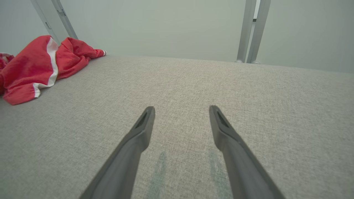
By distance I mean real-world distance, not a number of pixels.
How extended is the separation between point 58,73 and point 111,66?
11.1 centimetres

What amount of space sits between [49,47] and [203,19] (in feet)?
1.675

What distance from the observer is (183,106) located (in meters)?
0.186

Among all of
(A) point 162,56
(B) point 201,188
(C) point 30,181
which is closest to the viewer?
(B) point 201,188

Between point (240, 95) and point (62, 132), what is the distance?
247 mm

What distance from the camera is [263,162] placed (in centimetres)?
11.9

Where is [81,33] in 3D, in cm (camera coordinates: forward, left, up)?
(82.2, 58.4, 40.7)

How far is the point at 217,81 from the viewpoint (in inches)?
9.09

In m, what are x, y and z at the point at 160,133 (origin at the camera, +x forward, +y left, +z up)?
(0.155, 0.018, -0.039)

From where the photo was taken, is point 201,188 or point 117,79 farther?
point 117,79

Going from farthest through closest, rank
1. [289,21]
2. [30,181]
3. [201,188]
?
[289,21], [30,181], [201,188]

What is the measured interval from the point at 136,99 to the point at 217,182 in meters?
0.154

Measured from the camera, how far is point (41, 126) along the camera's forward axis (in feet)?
0.622

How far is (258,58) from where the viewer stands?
56.3 centimetres

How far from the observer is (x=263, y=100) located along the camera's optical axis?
0.182 metres

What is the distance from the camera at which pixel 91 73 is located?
31.0 cm

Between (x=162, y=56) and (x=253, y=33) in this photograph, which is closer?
(x=253, y=33)

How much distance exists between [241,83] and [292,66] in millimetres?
480

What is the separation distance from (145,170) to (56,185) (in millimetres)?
89

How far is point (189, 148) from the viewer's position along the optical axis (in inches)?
5.41

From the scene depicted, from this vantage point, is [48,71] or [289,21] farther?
[289,21]

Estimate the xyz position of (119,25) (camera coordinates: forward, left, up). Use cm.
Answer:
(69.8, 29.7, 38.1)

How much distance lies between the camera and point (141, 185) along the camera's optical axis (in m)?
0.116
